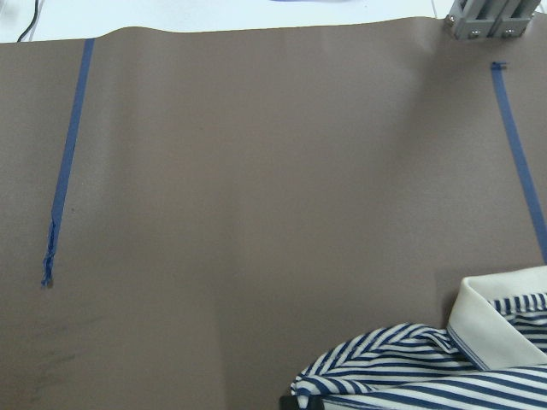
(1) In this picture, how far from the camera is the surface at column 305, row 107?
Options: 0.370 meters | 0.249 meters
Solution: 0.370 meters
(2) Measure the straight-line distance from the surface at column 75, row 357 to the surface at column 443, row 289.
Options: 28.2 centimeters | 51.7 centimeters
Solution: 28.2 centimeters
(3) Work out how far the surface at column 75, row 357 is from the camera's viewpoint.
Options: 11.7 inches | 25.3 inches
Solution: 11.7 inches
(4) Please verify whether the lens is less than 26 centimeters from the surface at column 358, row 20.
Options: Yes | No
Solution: No
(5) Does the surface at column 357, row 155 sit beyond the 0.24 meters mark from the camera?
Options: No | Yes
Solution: Yes
